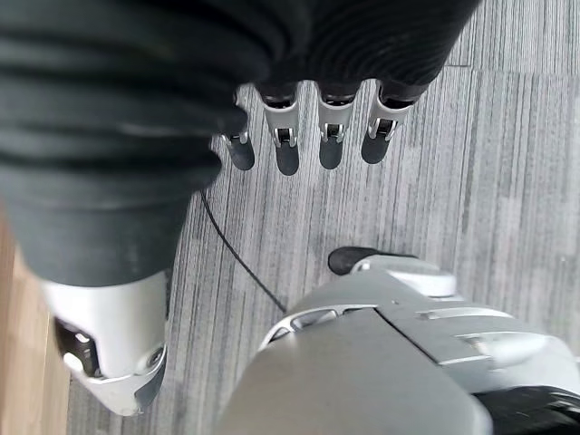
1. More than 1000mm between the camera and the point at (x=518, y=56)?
no
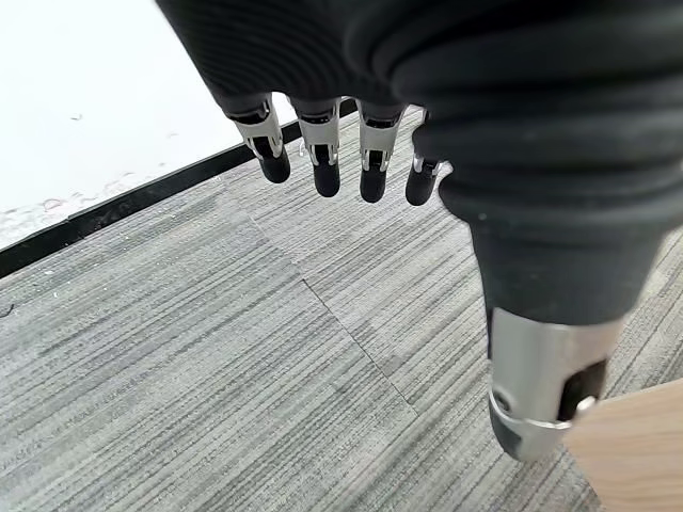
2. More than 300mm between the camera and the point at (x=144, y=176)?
yes
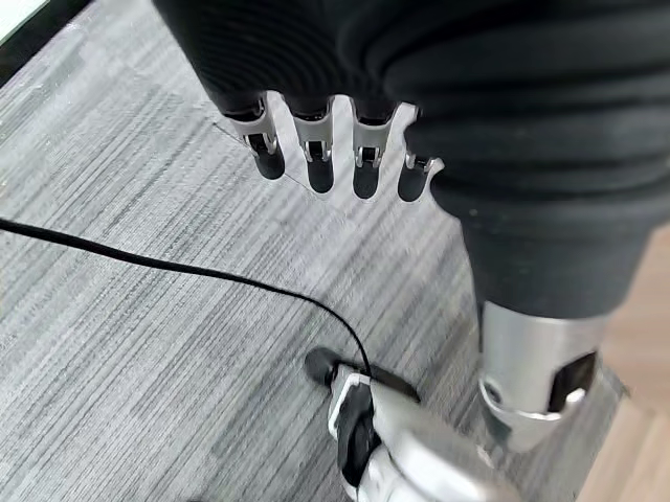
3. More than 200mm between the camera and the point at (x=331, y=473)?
yes
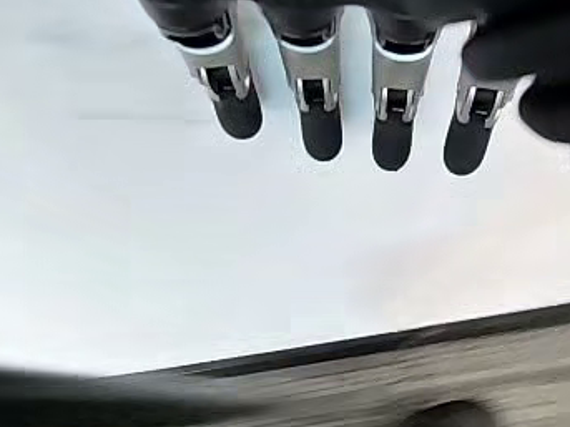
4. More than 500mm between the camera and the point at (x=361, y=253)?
no
